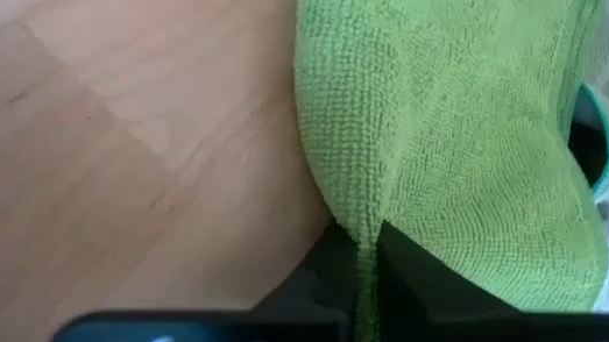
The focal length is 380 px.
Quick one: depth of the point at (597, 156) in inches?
about 6.9 in
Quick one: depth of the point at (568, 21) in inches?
about 6.6 in
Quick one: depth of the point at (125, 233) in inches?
about 2.6 in
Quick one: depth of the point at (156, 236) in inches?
about 2.8 in
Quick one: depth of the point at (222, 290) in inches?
about 3.1 in
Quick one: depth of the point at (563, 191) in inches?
about 5.9 in
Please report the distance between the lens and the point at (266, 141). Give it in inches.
about 3.3 in
